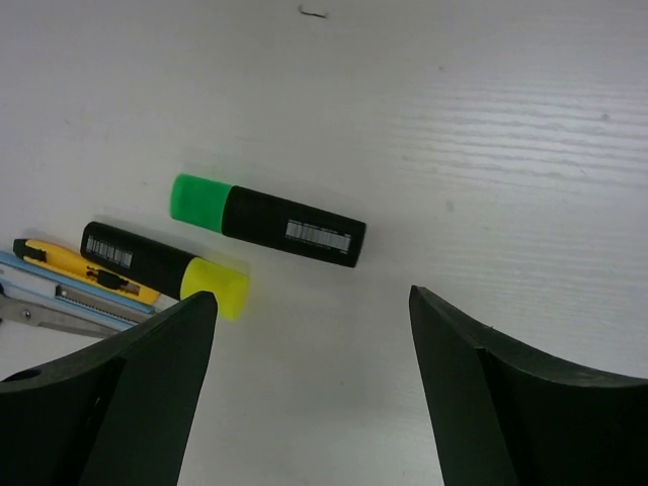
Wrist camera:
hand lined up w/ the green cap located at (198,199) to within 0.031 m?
No
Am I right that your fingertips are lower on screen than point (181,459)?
No.
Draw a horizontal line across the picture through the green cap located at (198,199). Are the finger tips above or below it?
In the picture, the finger tips are below the green cap located at (198,199).
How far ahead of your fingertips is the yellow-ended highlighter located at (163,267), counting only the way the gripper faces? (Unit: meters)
It's 0.051 m.
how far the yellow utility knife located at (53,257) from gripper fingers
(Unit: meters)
Looks like 0.191 m.
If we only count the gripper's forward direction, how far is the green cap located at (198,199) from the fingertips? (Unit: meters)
The green cap located at (198,199): 0.074 m.
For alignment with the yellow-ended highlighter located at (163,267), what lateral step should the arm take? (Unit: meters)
0.084 m left or so.
